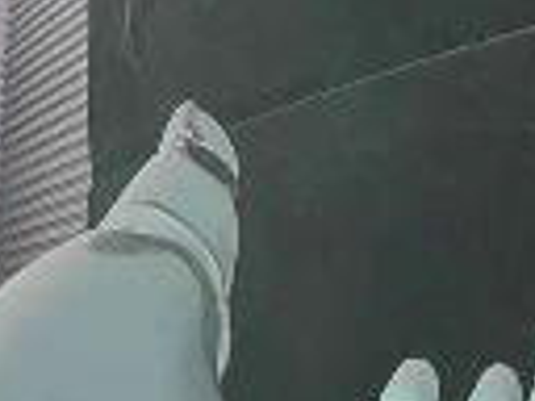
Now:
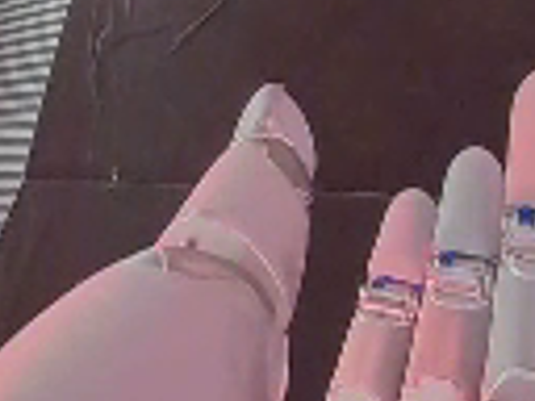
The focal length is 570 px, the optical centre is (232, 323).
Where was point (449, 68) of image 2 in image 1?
out of view
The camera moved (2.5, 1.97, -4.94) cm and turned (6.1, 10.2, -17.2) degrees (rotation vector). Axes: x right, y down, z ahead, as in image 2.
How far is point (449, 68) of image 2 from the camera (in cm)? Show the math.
Match in image 1: out of view, so can't triangulate
Estimated depth: about 74.2 cm
